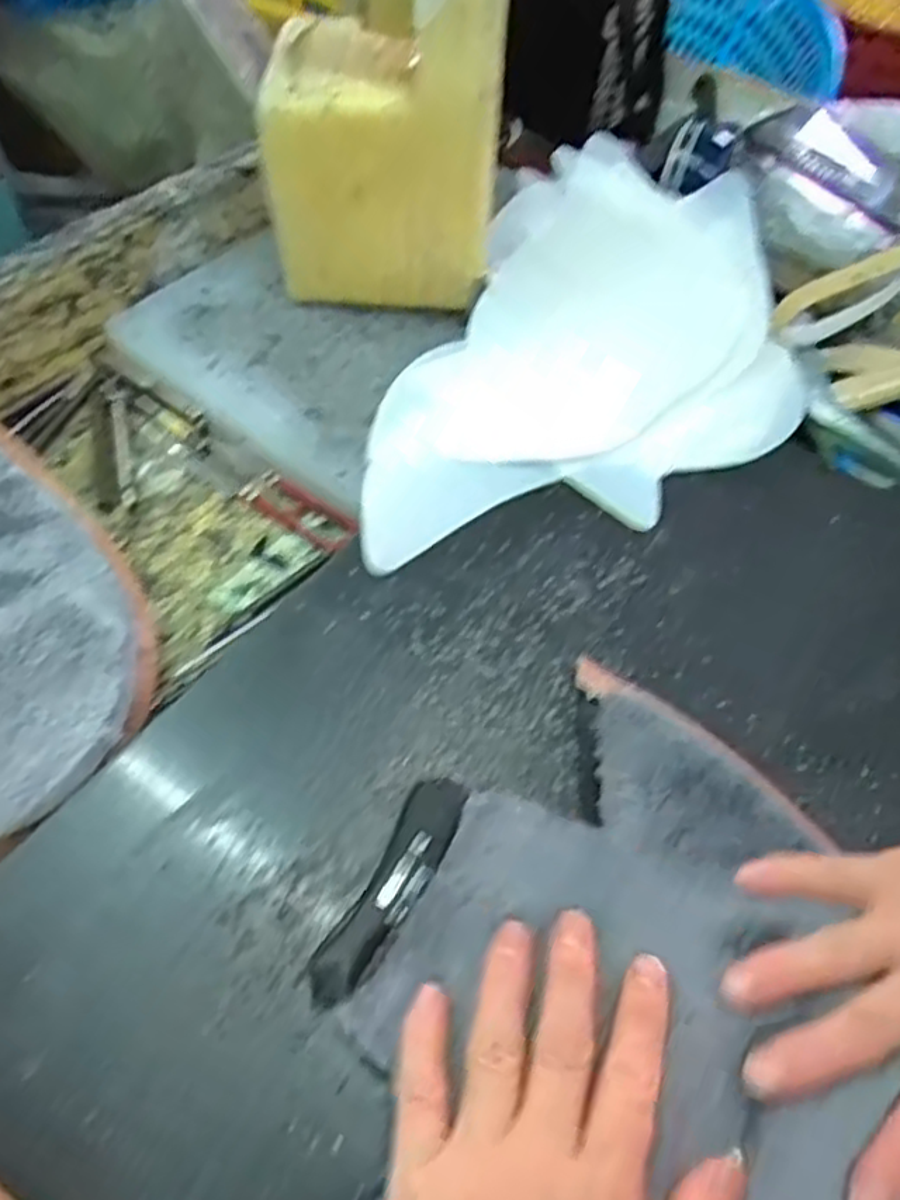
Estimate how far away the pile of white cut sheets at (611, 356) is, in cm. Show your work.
Edge pixels: (379, 404), (806, 404)
Real size ≈ 23.3 cm
Apparent size = 806 - 379 = 427 px
Focal length ≈ 870 px
Distance = focal length × real size / apparent size = 870 × 23.3 / 427 = 47.5 cm
